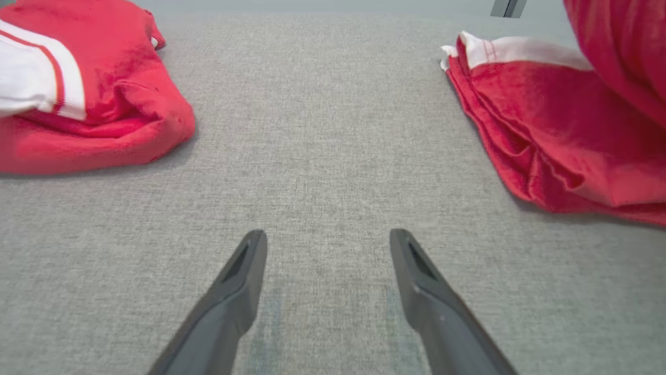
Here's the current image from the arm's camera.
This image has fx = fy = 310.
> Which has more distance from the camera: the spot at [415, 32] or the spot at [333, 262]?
spot at [415, 32]
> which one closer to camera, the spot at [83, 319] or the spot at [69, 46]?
spot at [83, 319]
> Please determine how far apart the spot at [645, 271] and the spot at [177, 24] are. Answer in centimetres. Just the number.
41.8
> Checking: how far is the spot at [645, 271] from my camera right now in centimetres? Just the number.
12.6
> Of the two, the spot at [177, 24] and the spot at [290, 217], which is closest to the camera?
spot at [290, 217]
